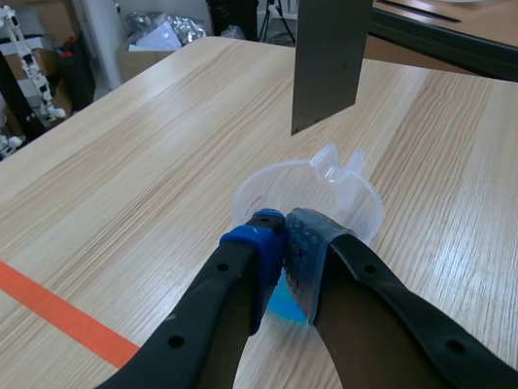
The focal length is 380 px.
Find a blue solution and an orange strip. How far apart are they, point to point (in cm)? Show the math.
Blue solution: at (282, 302), depth ≈ 25.9 cm
Orange strip: at (82, 327), depth ≈ 28.9 cm
Offset across the image ≈ 15.1 cm
Depth offset = 28.9 - 25.9 = 3.0 cm
Straight-line distance = sqrt(offset across the image^2 + depth offset^2) = sqrt(15.1^2 + 3.0^2) = 15.4 cm
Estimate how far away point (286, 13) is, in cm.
237.4
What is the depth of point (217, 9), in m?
2.163
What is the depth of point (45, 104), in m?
1.801
